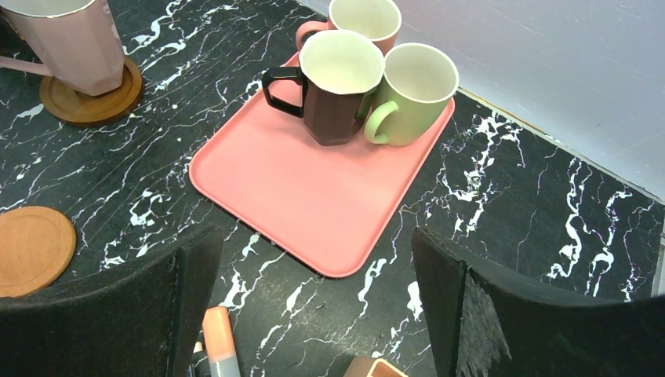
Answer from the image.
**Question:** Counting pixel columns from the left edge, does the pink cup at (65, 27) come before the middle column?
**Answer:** yes

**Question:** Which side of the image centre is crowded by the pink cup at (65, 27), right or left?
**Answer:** left

